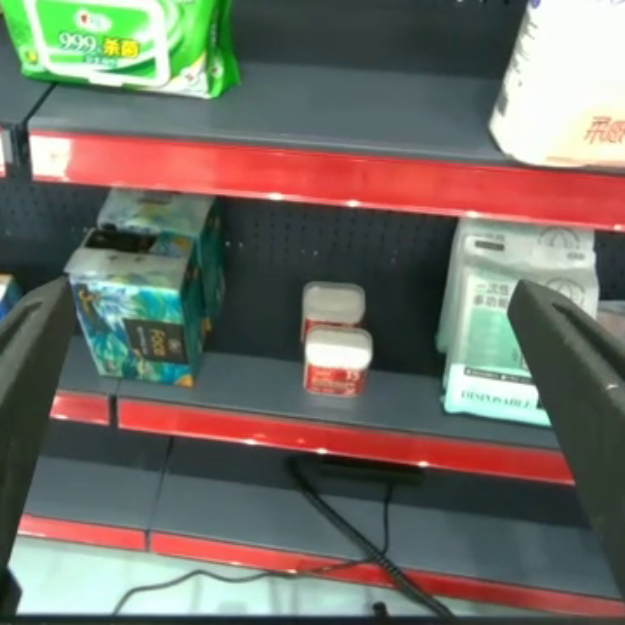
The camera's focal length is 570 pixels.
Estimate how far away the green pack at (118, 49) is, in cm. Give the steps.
Real span ≈ 17.9 cm
Opposite edges: (16, 49), (231, 49)
Span in the image = 231 − 16 = 215 px
Depth = focal length × real span / span in the image = 570 × 17.9 / 215 = 47.5 cm
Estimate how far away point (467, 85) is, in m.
0.508
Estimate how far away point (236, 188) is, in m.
0.448
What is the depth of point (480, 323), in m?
0.723
